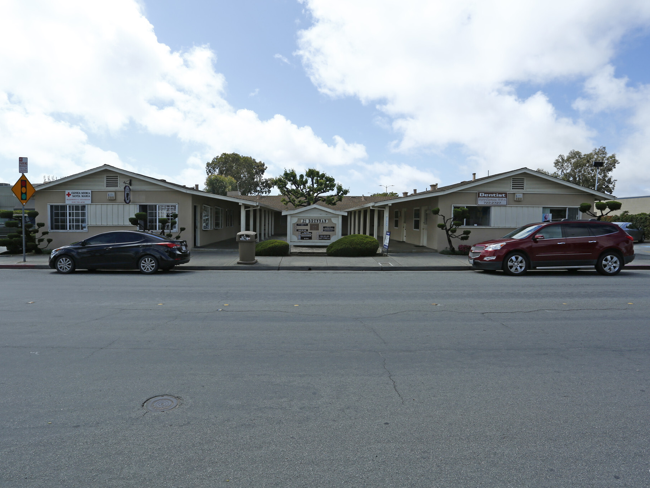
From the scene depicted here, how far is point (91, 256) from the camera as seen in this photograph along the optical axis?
13.9 meters

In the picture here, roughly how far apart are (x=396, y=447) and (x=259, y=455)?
0.99 m

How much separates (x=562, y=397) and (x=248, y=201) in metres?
18.2

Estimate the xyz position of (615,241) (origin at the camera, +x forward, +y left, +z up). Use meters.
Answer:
(14.04, -8.63, 0.09)

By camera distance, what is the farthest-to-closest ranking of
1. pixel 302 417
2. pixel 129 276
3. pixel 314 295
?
1. pixel 129 276
2. pixel 314 295
3. pixel 302 417

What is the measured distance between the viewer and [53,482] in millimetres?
2868

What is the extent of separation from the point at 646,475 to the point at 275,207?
3990 centimetres

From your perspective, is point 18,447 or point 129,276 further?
point 129,276

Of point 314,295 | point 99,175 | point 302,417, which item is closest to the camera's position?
point 302,417

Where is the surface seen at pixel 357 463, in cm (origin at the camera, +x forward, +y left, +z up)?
(315, -22, -149)

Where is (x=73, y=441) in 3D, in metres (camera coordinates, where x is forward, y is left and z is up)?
(3.36, 1.86, -1.45)

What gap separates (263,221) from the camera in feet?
105

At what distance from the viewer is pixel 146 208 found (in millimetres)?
21501

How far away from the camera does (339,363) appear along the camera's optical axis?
5.24m

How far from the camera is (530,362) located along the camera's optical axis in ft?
17.5

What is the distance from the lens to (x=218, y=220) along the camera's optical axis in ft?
90.4

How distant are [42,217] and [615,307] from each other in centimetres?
2270

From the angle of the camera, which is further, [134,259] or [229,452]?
[134,259]

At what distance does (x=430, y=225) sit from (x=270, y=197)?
28058mm

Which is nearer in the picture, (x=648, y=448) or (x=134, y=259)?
(x=648, y=448)

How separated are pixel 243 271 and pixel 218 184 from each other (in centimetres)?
5688

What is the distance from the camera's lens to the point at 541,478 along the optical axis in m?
3.01

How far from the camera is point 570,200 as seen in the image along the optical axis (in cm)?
2200
